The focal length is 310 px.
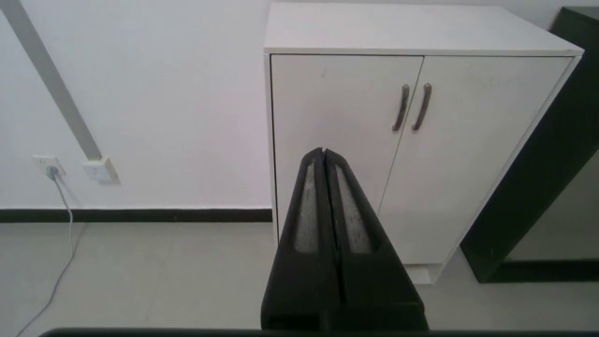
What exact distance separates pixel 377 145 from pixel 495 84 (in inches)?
8.29

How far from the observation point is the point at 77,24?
2.190 ft

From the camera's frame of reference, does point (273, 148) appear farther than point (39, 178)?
No

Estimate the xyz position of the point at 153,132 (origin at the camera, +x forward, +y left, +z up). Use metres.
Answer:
(0.858, 0.407, 0.109)

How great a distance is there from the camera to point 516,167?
2.588 ft

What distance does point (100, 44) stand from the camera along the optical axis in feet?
2.281

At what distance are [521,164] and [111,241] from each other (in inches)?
49.78

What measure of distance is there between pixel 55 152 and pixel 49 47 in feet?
1.108

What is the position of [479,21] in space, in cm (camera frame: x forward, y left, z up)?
(57.0, -33.8, 28.1)

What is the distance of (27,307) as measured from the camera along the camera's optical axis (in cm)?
89.5

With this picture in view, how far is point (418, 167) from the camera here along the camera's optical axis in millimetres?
613

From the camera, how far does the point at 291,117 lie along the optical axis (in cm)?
51.4

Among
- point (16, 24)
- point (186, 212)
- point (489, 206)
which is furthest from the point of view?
point (186, 212)

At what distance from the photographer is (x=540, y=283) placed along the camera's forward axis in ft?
3.241

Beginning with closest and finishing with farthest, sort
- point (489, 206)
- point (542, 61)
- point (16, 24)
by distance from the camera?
point (542, 61) → point (16, 24) → point (489, 206)

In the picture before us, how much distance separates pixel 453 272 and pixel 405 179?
560 millimetres

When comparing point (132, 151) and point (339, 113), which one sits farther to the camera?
point (132, 151)

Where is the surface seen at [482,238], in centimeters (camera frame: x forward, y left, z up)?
(92.5, -55.7, -20.2)

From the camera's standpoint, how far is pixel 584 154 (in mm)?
609

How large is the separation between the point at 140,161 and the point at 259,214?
420 mm

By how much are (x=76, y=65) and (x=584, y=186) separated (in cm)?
119.4

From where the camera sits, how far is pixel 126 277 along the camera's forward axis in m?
0.960
